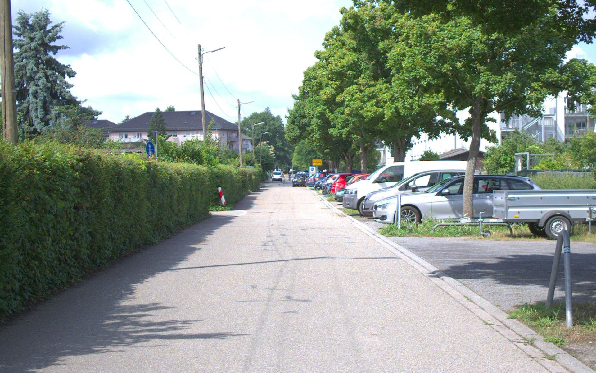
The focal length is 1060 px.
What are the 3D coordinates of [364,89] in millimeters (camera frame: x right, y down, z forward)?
(2467, -3342, 38230)

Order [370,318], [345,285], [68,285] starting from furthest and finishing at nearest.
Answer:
[345,285] > [68,285] > [370,318]

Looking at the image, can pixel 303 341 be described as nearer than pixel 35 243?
Yes

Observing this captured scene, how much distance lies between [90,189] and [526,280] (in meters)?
6.08

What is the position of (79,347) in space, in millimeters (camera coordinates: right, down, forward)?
(-1812, 1374, 8916)

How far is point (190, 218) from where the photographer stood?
27604 mm

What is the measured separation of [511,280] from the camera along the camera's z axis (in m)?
14.6

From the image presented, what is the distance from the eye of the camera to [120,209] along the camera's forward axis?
1616 centimetres

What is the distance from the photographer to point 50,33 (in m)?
72.9

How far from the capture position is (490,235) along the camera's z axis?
2411cm

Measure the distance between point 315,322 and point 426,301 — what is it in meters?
2.24

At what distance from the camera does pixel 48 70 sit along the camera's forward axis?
73.5 meters

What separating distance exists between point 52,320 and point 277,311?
2.33 m

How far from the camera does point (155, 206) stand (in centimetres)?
2061

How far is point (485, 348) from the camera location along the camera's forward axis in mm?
9071

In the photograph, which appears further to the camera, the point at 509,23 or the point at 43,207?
the point at 509,23

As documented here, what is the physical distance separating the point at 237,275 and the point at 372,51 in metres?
26.7

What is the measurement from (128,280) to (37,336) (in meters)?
4.59

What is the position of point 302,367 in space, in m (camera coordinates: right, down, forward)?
(0.05, 1.43, 8.27)

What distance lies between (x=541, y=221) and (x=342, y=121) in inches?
1296

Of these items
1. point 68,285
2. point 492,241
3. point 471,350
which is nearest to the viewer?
point 471,350

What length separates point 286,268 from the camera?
52.9 ft
